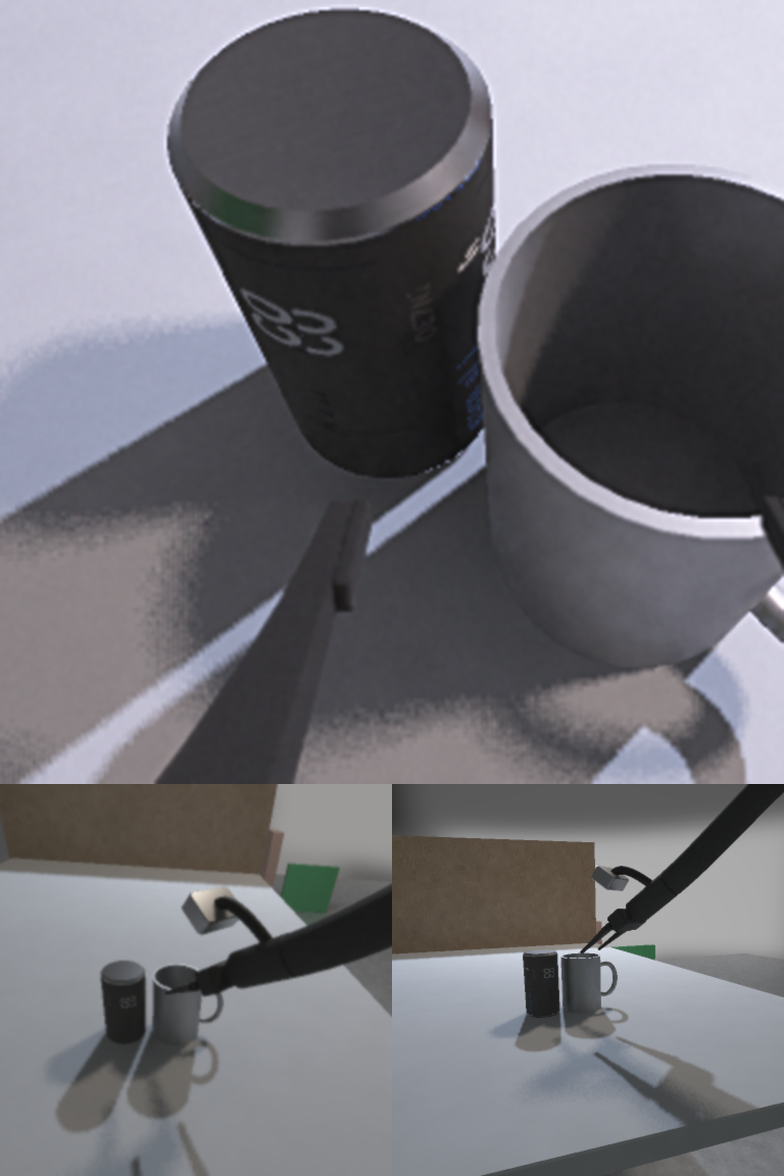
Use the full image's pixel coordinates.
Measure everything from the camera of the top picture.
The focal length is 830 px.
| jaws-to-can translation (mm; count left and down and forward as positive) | [+36, -31, +46] |
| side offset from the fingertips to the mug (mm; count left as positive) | -50 |
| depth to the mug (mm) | 248 |
